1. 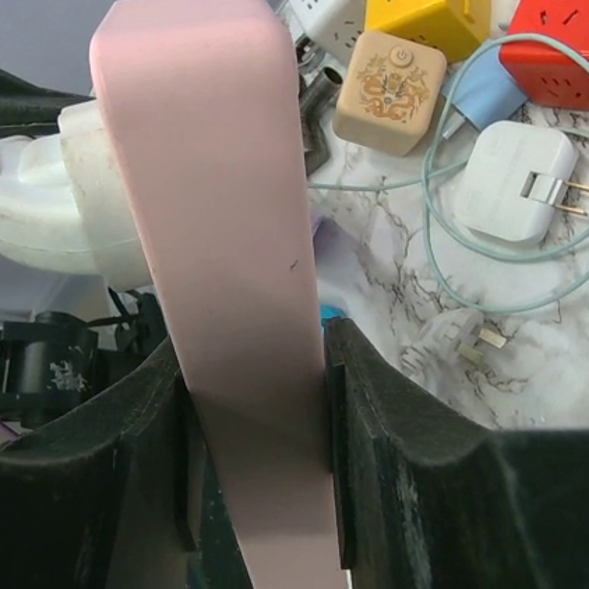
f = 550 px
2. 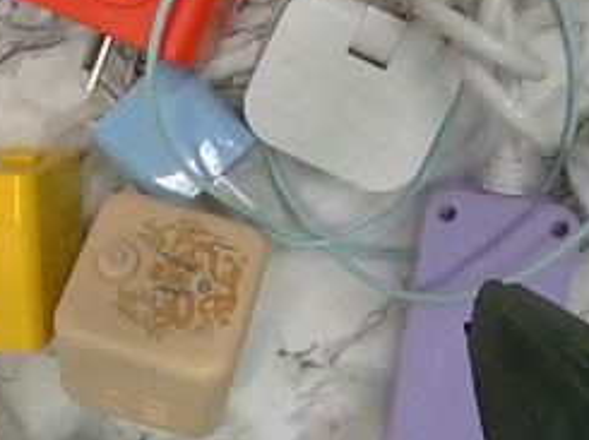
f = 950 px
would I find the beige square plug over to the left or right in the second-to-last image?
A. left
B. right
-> B
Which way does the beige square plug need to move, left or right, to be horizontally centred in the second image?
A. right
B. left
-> A
